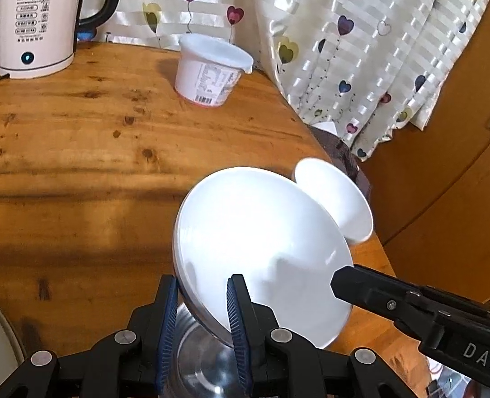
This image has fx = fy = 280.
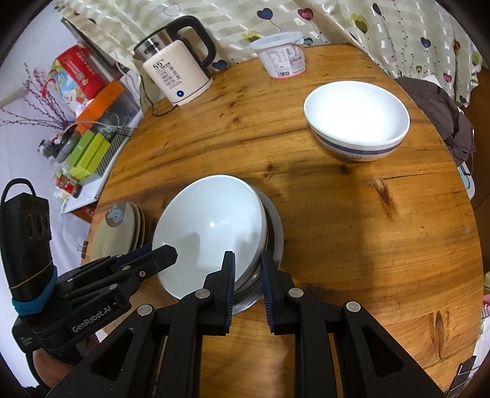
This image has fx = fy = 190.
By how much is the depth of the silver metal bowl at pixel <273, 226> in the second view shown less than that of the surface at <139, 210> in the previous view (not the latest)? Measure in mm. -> 103 millimeters.
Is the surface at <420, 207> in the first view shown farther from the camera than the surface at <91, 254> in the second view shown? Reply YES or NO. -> YES.
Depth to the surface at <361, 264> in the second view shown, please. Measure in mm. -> 139 millimeters.
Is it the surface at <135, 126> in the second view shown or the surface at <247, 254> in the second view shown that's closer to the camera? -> The surface at <247, 254> in the second view shown.
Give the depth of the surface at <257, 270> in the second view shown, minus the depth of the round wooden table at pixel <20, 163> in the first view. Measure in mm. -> -85 millimeters.
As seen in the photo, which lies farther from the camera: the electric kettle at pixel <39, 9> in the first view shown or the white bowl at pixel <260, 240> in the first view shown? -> The electric kettle.
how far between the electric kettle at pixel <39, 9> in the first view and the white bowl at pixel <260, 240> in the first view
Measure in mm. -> 402 millimeters.
